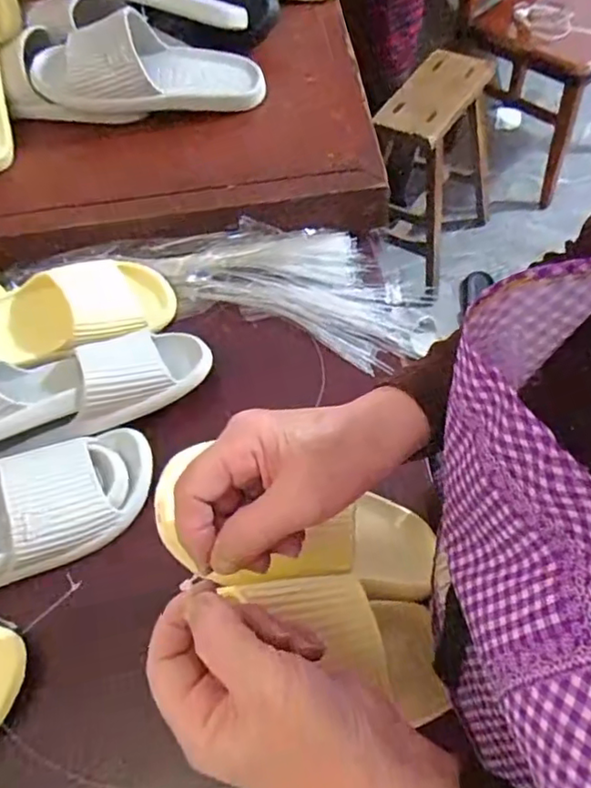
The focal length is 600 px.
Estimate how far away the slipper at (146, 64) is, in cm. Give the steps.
Edge pixels: (29, 70), (261, 70)
Actual size across the line of sight ≈ 28.8 cm
Apparent size = 261 - 29 = 232 px
Distance from the camera = focal length × actual size / apparent size = 600 × 28.8 / 232 = 74.5 cm
